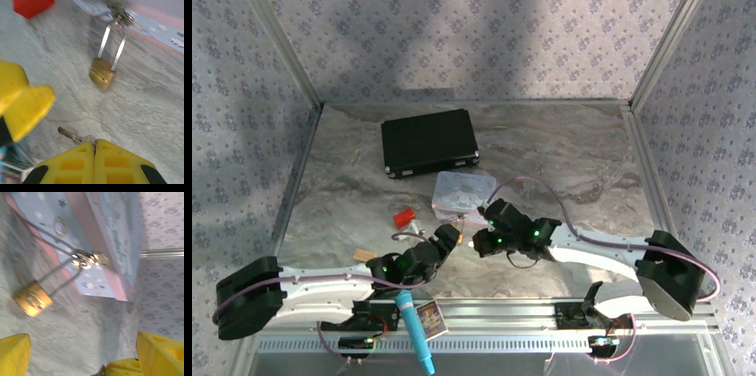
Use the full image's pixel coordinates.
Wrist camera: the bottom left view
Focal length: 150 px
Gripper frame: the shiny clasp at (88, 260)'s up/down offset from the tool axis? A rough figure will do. Up by 3 cm.
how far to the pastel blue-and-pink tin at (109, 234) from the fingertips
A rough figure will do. 9 cm.
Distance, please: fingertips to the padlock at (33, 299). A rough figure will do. 6 cm.
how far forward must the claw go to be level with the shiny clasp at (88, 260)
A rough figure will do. 8 cm.
